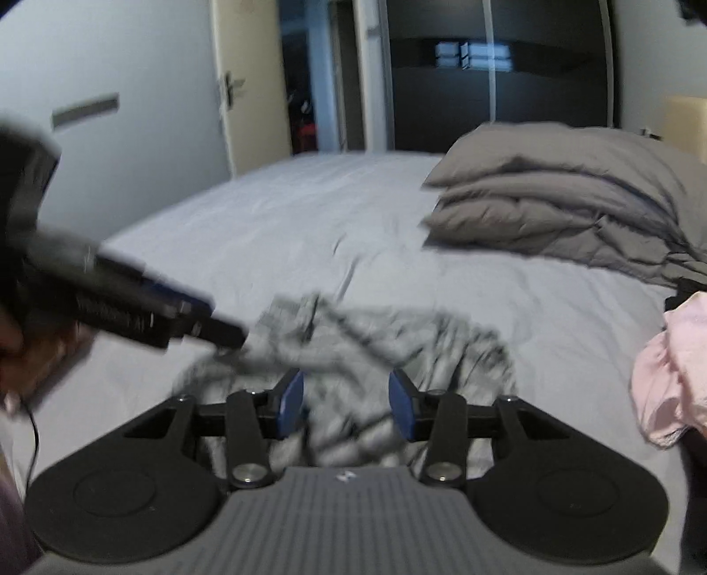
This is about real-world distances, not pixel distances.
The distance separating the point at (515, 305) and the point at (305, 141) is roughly 3893 mm.
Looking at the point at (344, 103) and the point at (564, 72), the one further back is the point at (344, 103).
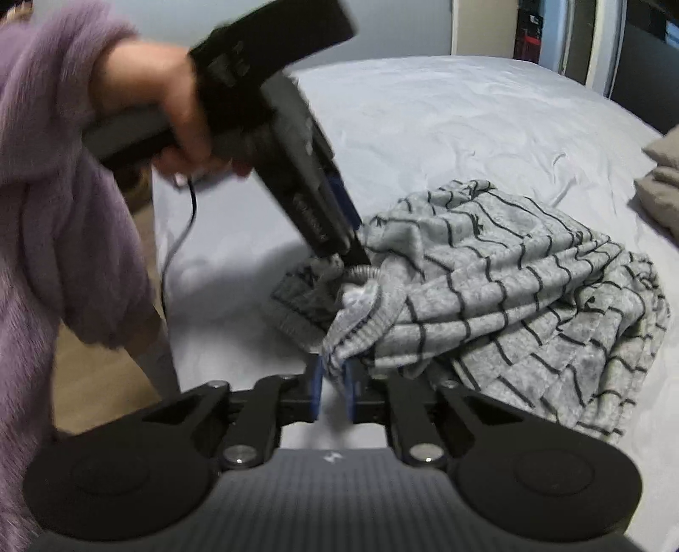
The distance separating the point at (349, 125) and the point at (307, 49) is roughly 422 mm.
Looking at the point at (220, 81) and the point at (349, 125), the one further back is the point at (349, 125).
